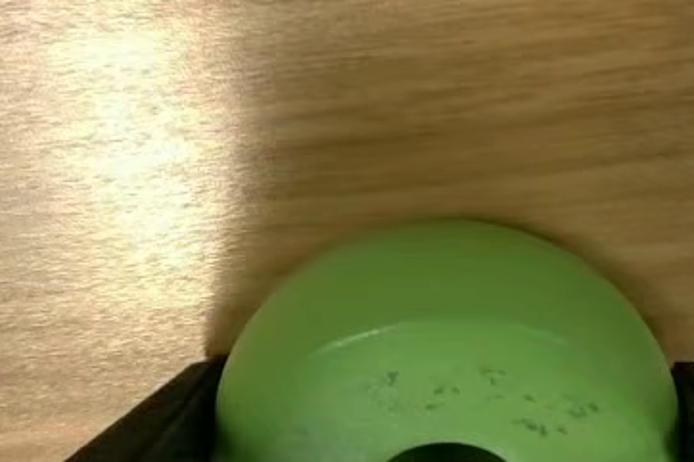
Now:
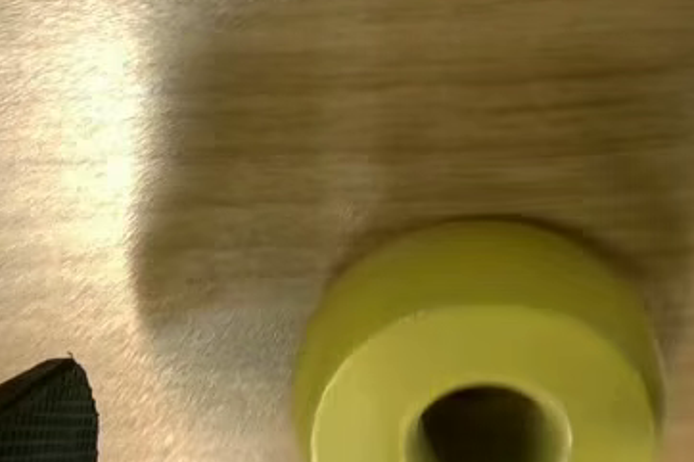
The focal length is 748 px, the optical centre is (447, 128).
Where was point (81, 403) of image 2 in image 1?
on the gripper
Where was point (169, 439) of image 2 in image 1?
out of view
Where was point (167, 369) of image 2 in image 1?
out of view
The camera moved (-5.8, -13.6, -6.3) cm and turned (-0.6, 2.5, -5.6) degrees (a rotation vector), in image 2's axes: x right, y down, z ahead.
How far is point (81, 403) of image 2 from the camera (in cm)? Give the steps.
Same point in image 1: it moves with the camera, so can't triangulate
Depth ~ 9.3 cm
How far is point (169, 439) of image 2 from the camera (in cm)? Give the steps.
Same point in image 1: out of view, so can't triangulate
Depth ~ 11.4 cm
